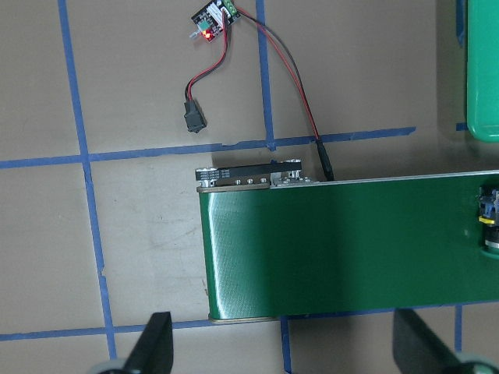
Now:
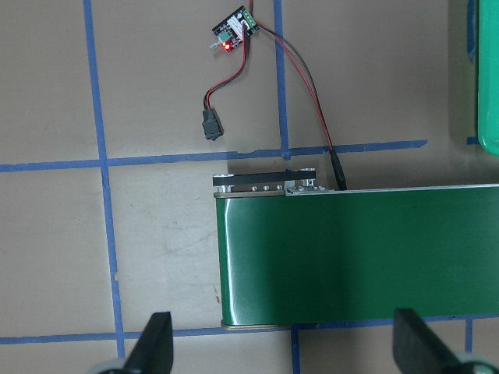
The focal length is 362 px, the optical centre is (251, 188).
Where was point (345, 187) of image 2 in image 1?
[332, 177]
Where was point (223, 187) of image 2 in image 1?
[206, 181]
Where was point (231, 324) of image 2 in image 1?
[219, 318]
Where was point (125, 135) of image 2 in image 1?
[106, 129]
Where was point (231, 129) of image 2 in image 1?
[214, 121]
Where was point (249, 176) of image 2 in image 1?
[232, 169]
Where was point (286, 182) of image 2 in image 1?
[272, 174]
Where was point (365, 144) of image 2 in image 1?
[352, 133]
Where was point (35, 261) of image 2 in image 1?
[21, 259]
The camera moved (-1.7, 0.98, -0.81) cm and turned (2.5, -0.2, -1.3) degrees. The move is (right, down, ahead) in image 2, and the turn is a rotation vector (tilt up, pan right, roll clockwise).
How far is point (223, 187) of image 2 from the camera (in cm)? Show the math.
In image 1: (206, 181)
Lens distortion: small
With the camera's turn undone = (206, 181) rotated by (-2.5, 0.2, 1.3) degrees = (207, 196)
Parallax in x = 207 - 223 = -16 px
Pixels from centre = 207 - 251 = -44 px
Depth = (focal length * move right - pixels from centre * move ahead) / parallax = (362 * (-1.7) - (-44) * (-0.81)) / (-16) = (-615.4 - 35.64) / (-16) = -651.04 / (-16) = 40.7 cm
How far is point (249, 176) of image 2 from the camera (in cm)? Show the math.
In image 1: (232, 169)
Lens distortion: small
With the camera's turn undone = (232, 169) rotated by (-2.5, 0.2, 1.3) degrees = (234, 184)
Parallax in x = 234 - 249 = -15 px
Pixels from centre = 234 - 251 = -17 px
Depth = (focal length * move right - pixels from centre * move ahead) / parallax = (362 * (-1.7) - (-17) * (-0.81)) / (-15) = (-615.4 - 13.77) / (-15) = -629.17 / (-15) = 41.9 cm
